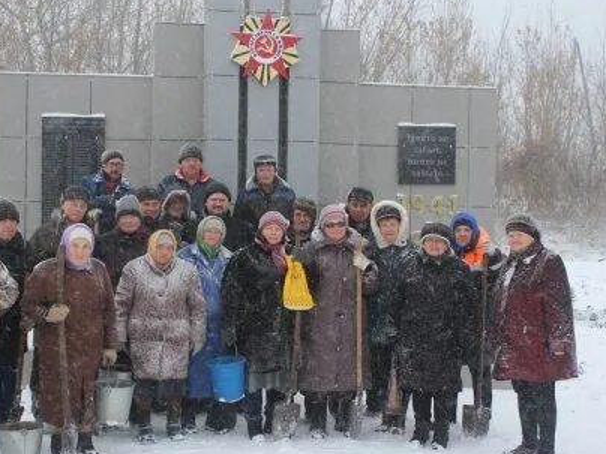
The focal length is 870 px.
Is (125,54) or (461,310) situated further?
(125,54)

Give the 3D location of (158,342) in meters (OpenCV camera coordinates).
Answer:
(-0.92, 0.74, 5.50)

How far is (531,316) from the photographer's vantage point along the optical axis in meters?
5.31

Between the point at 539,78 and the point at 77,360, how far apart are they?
21.4 meters

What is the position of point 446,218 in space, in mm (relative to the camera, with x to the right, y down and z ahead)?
(1524, -96, 9412)

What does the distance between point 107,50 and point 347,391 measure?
17448mm

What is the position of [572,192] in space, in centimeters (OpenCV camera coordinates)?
(680, -88, 2253)

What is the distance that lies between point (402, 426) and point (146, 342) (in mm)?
1903

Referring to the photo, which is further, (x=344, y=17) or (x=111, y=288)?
(x=344, y=17)

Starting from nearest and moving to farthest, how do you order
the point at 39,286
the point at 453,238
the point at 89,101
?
the point at 39,286
the point at 453,238
the point at 89,101

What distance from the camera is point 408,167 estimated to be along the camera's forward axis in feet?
30.6

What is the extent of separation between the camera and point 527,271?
5.41 metres

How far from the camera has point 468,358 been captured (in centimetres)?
584

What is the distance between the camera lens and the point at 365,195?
650 centimetres

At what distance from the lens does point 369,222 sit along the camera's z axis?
648cm

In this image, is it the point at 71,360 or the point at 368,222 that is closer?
the point at 71,360

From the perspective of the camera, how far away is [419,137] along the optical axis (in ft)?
30.7

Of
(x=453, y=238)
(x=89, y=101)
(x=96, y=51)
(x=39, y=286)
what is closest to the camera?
(x=39, y=286)

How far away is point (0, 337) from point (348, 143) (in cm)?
474

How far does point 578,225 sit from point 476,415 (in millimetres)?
15998

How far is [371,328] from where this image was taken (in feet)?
19.7

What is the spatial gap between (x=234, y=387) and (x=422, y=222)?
14.1 feet

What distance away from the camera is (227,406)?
5.88m
